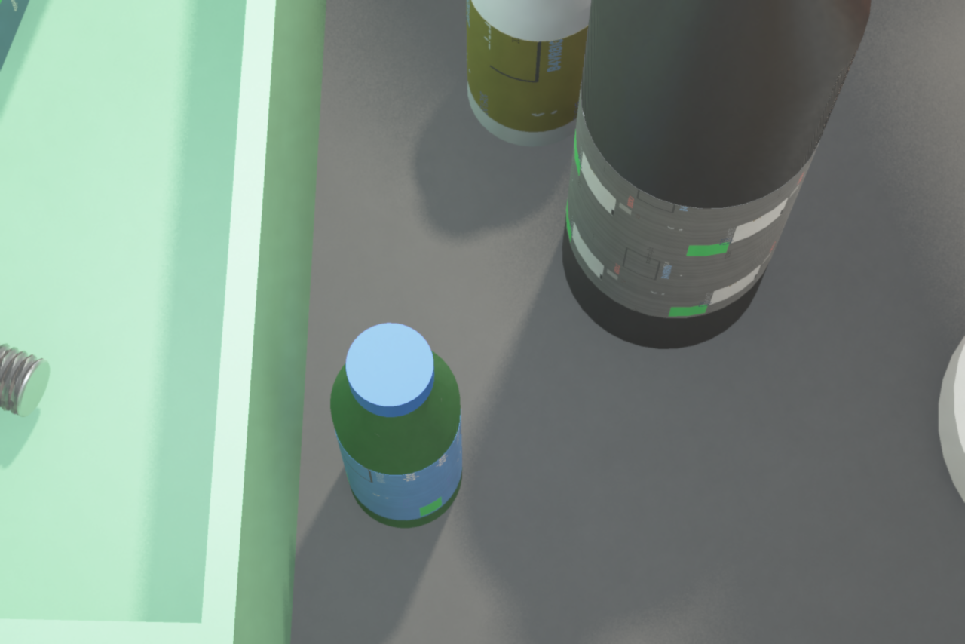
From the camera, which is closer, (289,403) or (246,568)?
(246,568)

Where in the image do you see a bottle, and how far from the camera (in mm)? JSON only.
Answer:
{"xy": [398, 427], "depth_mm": 646}

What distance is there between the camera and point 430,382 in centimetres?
63.2

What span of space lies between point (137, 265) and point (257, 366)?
19.4cm

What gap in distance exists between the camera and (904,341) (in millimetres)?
787

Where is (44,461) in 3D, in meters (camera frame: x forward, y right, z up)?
(0.766, -0.183, -0.058)

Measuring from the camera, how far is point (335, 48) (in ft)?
2.733

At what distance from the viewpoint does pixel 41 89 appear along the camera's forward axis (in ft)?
2.699

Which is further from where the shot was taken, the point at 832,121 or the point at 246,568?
the point at 832,121

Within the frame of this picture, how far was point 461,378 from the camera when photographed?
2.563 feet

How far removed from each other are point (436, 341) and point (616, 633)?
14.6 cm

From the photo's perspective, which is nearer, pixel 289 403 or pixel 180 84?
pixel 289 403

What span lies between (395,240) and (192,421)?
11.8cm

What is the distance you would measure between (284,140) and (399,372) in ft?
0.369

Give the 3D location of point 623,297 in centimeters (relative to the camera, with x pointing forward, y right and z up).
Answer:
(74.2, 5.7, 1.0)

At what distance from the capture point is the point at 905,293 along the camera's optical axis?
79.5 cm

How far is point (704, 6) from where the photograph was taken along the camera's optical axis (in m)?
0.544

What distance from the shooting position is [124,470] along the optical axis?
764 mm
